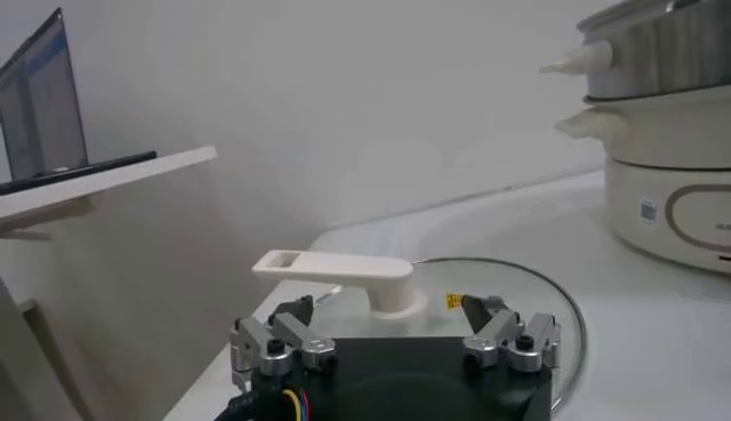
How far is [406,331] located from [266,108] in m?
0.56

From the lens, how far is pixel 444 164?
0.68 metres

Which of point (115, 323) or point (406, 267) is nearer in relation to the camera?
point (406, 267)

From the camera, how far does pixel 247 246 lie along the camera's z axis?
819 millimetres

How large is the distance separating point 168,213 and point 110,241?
19.5 centimetres

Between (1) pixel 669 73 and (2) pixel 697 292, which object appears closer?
(1) pixel 669 73

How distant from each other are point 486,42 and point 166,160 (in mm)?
513

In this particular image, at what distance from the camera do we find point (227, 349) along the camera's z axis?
0.41 m

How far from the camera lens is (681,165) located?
274mm

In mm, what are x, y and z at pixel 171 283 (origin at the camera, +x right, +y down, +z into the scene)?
(-472, 165, 892)

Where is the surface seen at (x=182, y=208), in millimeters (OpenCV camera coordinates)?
(-414, -12, 827)

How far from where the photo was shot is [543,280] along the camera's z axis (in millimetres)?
357

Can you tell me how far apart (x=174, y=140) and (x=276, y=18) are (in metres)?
0.33

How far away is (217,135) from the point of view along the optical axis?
75.9 centimetres

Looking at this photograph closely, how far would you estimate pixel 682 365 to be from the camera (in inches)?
8.91

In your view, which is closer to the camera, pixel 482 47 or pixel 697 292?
pixel 697 292

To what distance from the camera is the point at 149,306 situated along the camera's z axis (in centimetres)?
92.8
